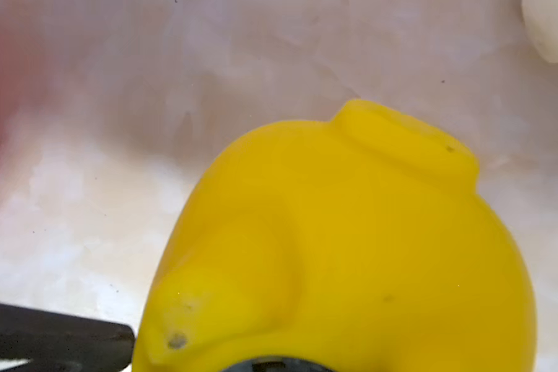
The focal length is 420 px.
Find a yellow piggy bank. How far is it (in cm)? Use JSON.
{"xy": [340, 261], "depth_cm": 8.2}
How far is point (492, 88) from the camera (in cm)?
16.9
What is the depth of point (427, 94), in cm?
17.2
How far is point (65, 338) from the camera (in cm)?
10.1
